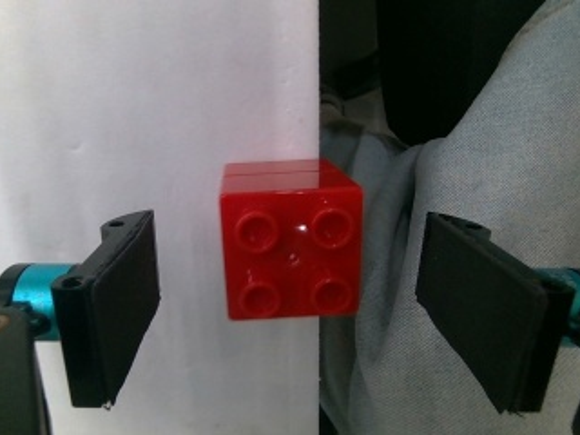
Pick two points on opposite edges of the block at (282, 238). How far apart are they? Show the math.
Real size: about 3.1 cm
Edge pixels: (223, 242), (361, 235)
Size in pixels = sqrt((361 - 223)^2 + (242 - 235)^2) = 138 px
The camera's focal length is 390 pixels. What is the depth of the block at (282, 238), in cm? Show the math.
Distance from the camera = focal length * real size / size in pixels = 390 * 3.1 / 138 = 8.8 cm
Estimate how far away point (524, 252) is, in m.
0.127
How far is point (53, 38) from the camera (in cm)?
11.5
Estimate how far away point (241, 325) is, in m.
0.140
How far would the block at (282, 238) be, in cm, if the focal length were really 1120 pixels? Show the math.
Distance from the camera = focal length * real size / size in pixels = 1120 * 3.1 / 138 = 25.2 cm
